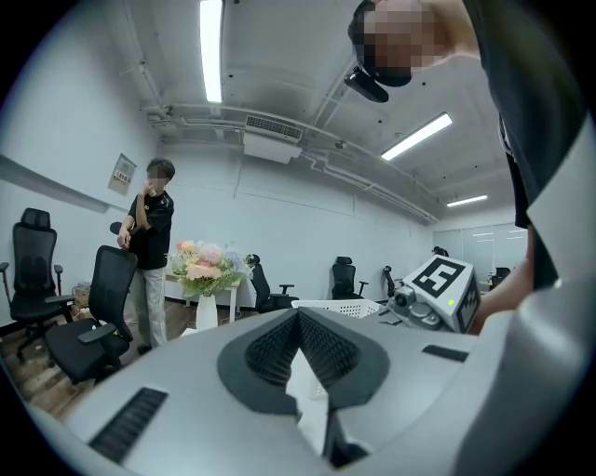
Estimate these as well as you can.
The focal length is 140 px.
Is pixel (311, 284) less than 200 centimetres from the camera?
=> No
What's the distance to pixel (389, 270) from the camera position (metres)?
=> Around 3.222 metres.
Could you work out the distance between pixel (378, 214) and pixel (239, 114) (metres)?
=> The distance is about 3.887 metres.
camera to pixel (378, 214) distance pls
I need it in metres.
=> Roughly 3.466 metres from the viewpoint.
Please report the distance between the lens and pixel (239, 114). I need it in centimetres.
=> Roughly 190.0 centimetres from the viewpoint.
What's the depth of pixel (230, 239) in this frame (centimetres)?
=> Pixel (230, 239) sits about 236.8 centimetres away.
